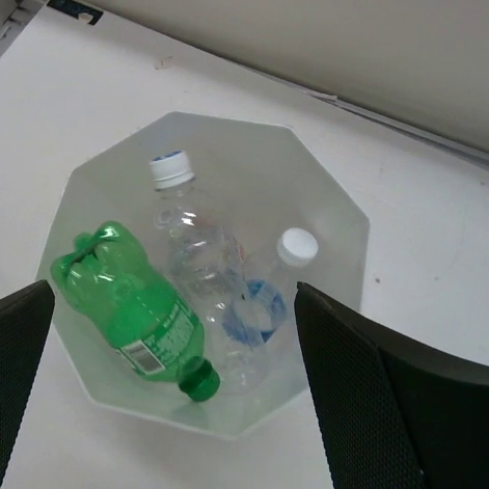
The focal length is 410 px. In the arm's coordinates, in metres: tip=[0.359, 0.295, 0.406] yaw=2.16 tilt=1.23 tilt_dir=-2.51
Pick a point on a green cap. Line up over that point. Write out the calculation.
Green cap: pixel (197, 380)
Going straight down, the gripper lands at: (207, 343)
Offset right in the picture: about -0.007 m
Offset up in the picture: about -0.027 m
Picture right, in the arm's axes = (cos(yaw), sin(yaw)) = (cos(2.16), sin(2.16)) = (-0.556, 0.831)
Picture up, in the arm's axes = (-sin(yaw), cos(yaw)) = (-0.831, -0.556)
Move = offset right * picture right + offset up * picture up = -0.007 * (-0.556, 0.831) + (-0.027) * (-0.831, -0.556) = (0.026, 0.009) m
Goal = tip + move = (0.359, 0.295) + (0.026, 0.009) = (0.385, 0.304) m
Length of the move = sqrt(0.026^2 + 0.009^2) = 0.028 m
Lined up to begin with (within 0.02 m)? 0.028 >= 0.02, so no
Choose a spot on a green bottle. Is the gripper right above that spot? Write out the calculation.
Green bottle: pixel (108, 281)
Going straight down, the gripper lands at: (207, 343)
Offset right in the picture: about -0.055 m
Offset up in the picture: about 0.029 m
Picture right, in the arm's axes = (cos(yaw), sin(yaw)) = (cos(2.16), sin(2.16)) = (-0.556, 0.831)
Picture up, in the arm's axes = (-sin(yaw), cos(yaw)) = (-0.831, -0.556)
Move = offset right * picture right + offset up * picture up = -0.055 * (-0.556, 0.831) + 0.029 * (-0.831, -0.556) = (0.006, -0.062) m
Goal = tip + move = (0.359, 0.295) + (0.006, -0.062) = (0.365, 0.233) m
Length of the move = sqrt(0.006^2 + (-0.062)^2) = 0.062 m
Lined up (within 0.02 m)? 0.062 >= 0.02, so no
